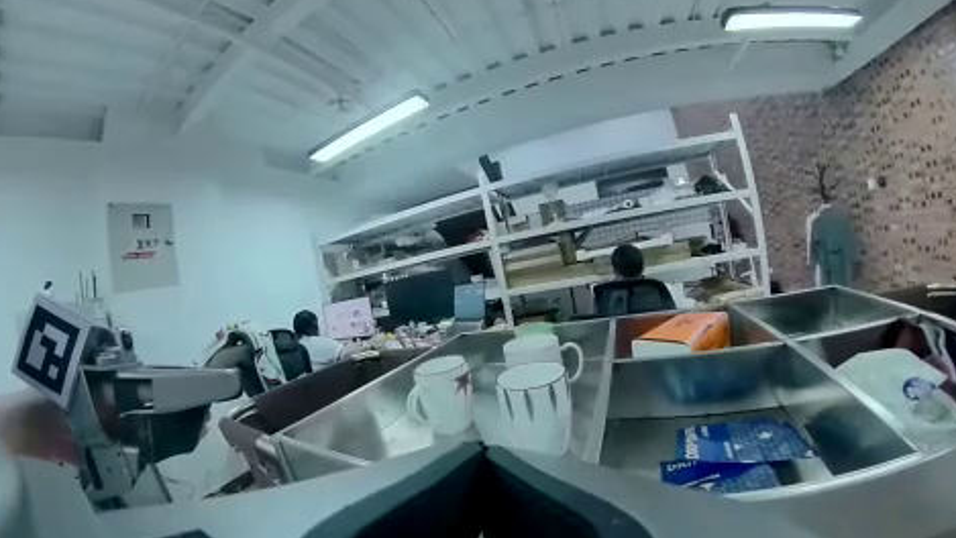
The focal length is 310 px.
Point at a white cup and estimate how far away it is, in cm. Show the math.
Position in the image: (439, 400)
Edge pixels: (410, 394), (471, 394)
Span in the image = 471 - 410 = 61 px
Real span ≈ 8.3 cm
Distance = focal length * real span / span in the image = 310 * 8.3 / 61 = 42.2 cm
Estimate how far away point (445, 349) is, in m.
0.625
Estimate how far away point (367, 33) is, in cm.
157.4
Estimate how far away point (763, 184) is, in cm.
348.5
